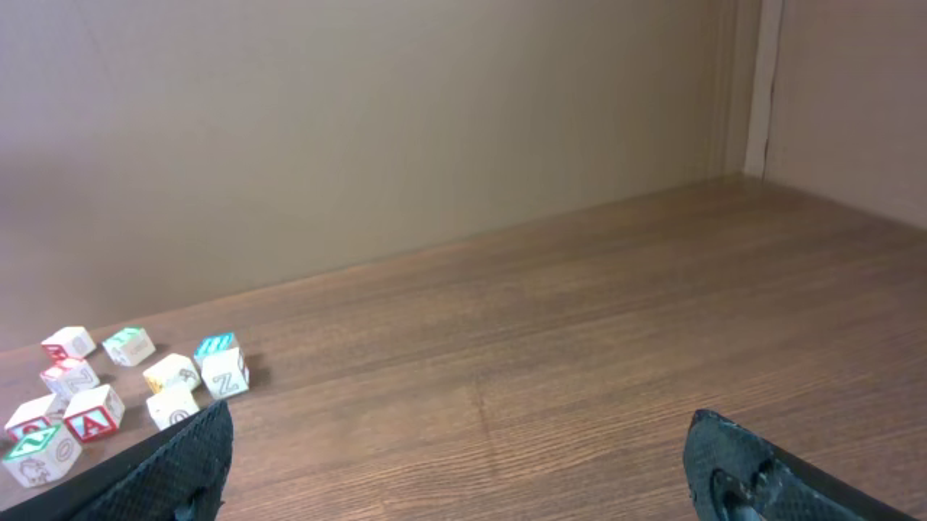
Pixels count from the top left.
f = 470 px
Relative to where the gripper currently aims, the cream cube at 39,460 lies 0.318 metres to the left and 0.214 metres down.
Along the gripper's pointing direction, the cream cube at 39,460 lies ahead of the fingertips by 0.183 metres.
